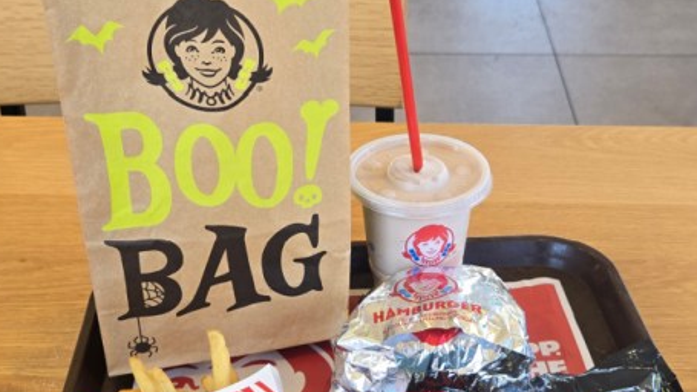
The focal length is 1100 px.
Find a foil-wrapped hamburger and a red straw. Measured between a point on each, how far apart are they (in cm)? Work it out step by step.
Foil-wrapped hamburger: at (434, 346), depth ≈ 58.0 cm
Red straw: at (403, 57), depth ≈ 61.9 cm
Gap in the image plane ≈ 16.0 cm
Depth gap = 61.9 - 58.0 = 3.9 cm
Distance = √(gap in the image plane² + depth gap²) = √(16.0² + 3.9²) = 16.5 cm
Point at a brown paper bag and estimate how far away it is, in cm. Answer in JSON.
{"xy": [199, 94], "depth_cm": 56.6}
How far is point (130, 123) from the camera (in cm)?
56.4
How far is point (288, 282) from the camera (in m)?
0.63
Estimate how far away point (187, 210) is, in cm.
59.8
